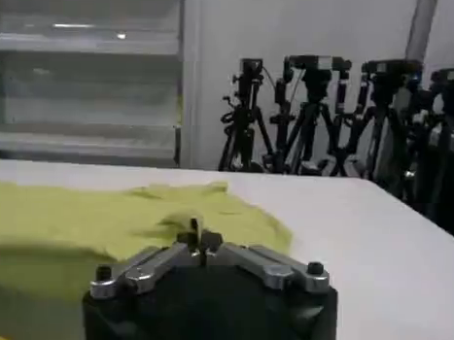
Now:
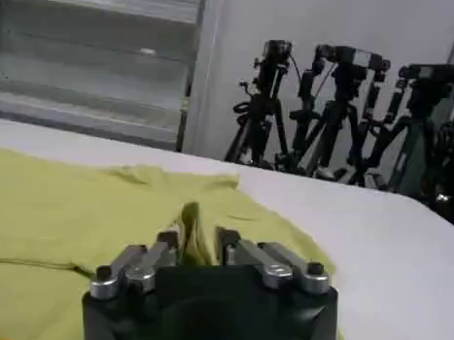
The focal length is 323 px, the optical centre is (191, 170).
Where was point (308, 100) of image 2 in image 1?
[284, 105]
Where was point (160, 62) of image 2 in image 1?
[151, 88]
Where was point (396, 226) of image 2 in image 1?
[350, 203]
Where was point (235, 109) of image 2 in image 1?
[222, 120]
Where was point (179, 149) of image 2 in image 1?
[177, 161]
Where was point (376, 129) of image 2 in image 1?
[349, 121]
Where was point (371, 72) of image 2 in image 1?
[336, 72]
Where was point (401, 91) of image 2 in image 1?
[366, 84]
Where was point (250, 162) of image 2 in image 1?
[240, 166]
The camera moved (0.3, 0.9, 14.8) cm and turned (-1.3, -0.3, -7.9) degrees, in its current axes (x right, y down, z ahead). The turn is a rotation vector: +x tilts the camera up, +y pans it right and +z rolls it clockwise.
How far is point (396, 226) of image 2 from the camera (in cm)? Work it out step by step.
In image 1: (350, 203)
Lens distortion: small
Without the rotation = (350, 203) rotated by (1.3, 0.3, 7.9) degrees = (346, 217)
Parallax in x = 346 - 396 = -50 px
Pixels from centre = 346 - 191 = 155 px
Depth = (focal length × move right - pixels from centre × move ahead) / parallax = (323 × 0.3 - 155 × 14.8) / (-50) = (96.9 - 2294) / (-50) = -2197.1 / (-50) = 43.9 cm
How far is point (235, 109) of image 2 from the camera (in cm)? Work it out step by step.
In image 1: (222, 120)
Lens distortion: small
Without the rotation = (222, 120) rotated by (1.3, 0.3, 7.9) degrees = (231, 117)
Parallax in y = 117 - 109 = 8 px, too small to triangulate
Depth by eye ≈ 128.7 cm
